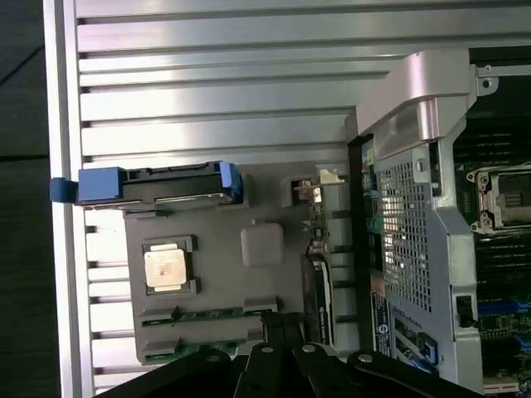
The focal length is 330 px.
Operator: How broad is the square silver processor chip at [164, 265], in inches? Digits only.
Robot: 1.7
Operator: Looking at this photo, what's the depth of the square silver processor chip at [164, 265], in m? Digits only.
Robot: 0.347
